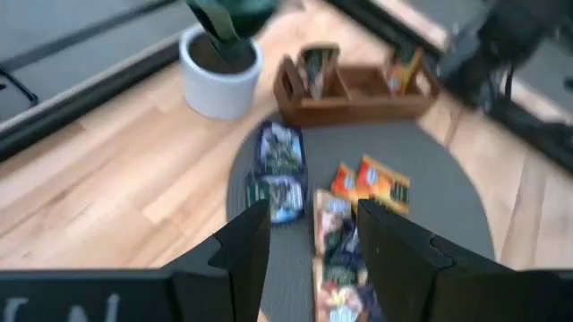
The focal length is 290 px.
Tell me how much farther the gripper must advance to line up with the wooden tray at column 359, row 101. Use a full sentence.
Depth-wise, along the approach, the wooden tray at column 359, row 101 lies in front of the fingers by 30.7cm.
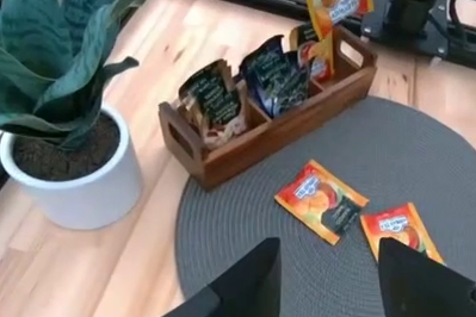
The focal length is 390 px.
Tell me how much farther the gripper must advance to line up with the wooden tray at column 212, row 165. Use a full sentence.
Depth-wise, along the approach, the wooden tray at column 212, row 165 lies in front of the fingers by 24.5cm.
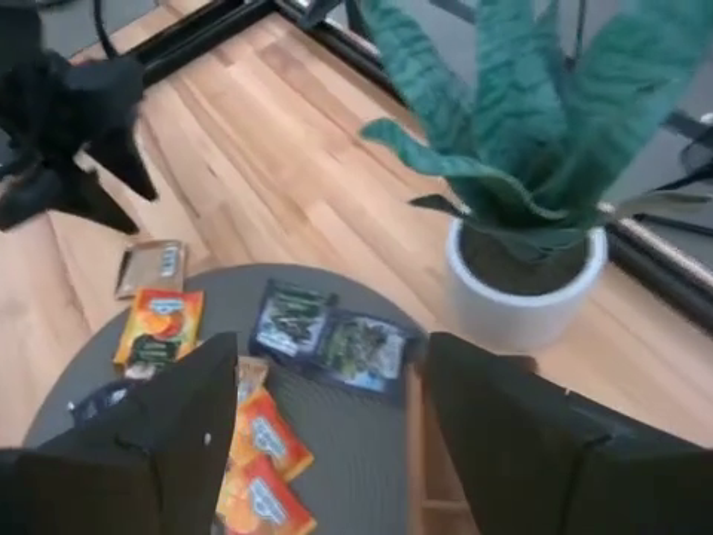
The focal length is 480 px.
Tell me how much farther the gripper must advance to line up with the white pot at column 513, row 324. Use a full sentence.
Depth-wise, along the approach, the white pot at column 513, row 324 lies in front of the fingers by 18.5cm.
